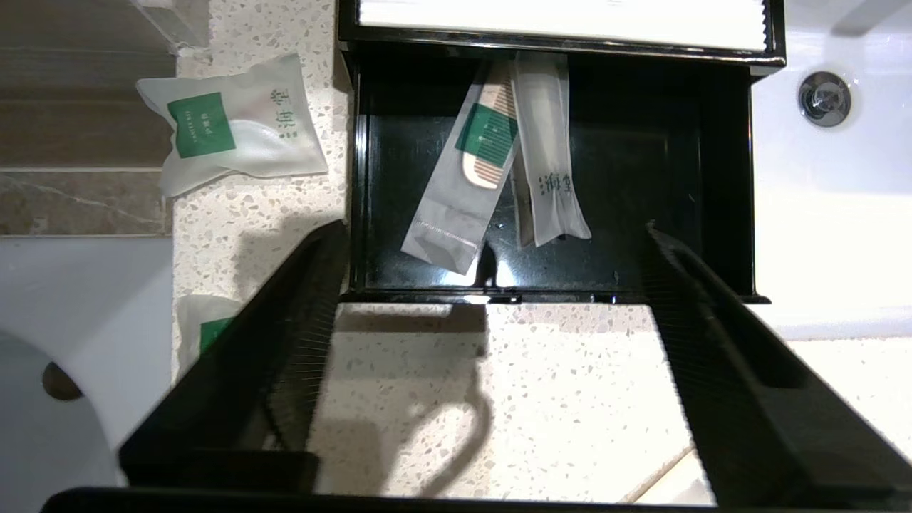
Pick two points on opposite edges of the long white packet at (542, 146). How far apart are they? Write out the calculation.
Real span ≈ 2.7 cm
Opposite edges: (521, 150), (569, 143)
Span in the image = √((569 − 521)² + (150 − 143)²) = 49 px
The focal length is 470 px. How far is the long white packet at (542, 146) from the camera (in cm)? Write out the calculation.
Distance from the camera = focal length × real span ÷ span in the image = 470 × 2.7 ÷ 49 = 25.9 cm
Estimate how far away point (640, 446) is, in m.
0.276
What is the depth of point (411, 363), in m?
0.265
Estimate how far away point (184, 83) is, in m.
0.236
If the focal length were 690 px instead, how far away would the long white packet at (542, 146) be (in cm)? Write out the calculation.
Distance from the camera = focal length × real span ÷ span in the image = 690 × 2.7 ÷ 49 = 38.0 cm
